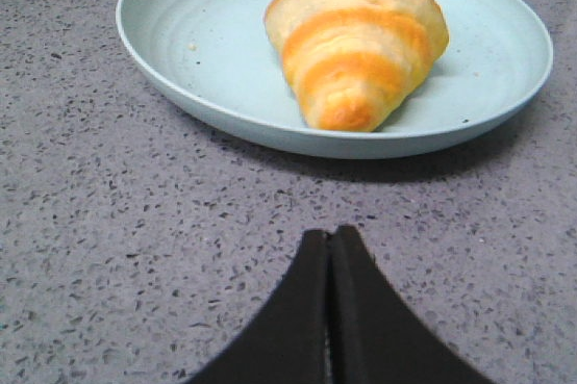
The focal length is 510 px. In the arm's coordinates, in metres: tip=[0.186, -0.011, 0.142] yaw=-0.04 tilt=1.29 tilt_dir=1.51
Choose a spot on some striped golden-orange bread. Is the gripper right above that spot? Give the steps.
Striped golden-orange bread: at (357, 31)
Where the gripper would land: (333, 357)
Gap right in the picture: about 0.009 m
Gap up in the picture: about 0.113 m
Picture right, in the arm's axes = (cos(yaw), sin(yaw)) = (cos(-0.04), sin(-0.04)) = (0.999, -0.040)
Picture up, in the arm's axes = (-sin(yaw), cos(yaw)) = (0.040, 0.999)
Move = gap right * picture right + gap up * picture up = 0.009 * (0.999, -0.040) + 0.113 * (0.040, 0.999) = (0.014, 0.113) m
Target = tip + move = (0.186, -0.011) + (0.014, 0.113) = (0.200, 0.102) m
Distance to move = sqrt(0.014^2 + 0.113^2) = 0.114 m
Lined up (within 0.02 m)? 0.114 >= 0.02, so no
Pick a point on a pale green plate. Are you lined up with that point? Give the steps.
Pale green plate: at (191, 10)
Where the gripper would land: (333, 357)
Gap right in the picture: about -0.074 m
Gap up in the picture: about 0.185 m
Picture right, in the arm's axes = (cos(yaw), sin(yaw)) = (cos(-0.04), sin(-0.04)) = (0.999, -0.040)
Picture up, in the arm's axes = (-sin(yaw), cos(yaw)) = (0.040, 0.999)
Move = gap right * picture right + gap up * picture up = -0.074 * (0.999, -0.040) + 0.185 * (0.040, 0.999) = (-0.067, 0.188) m
Target = tip + move = (0.186, -0.011) + (-0.067, 0.188) = (0.119, 0.177) m
Distance to move = sqrt((-0.067)^2 + 0.188^2) = 0.200 m
Lined up (within 0.02 m)? 0.200 >= 0.02, so no
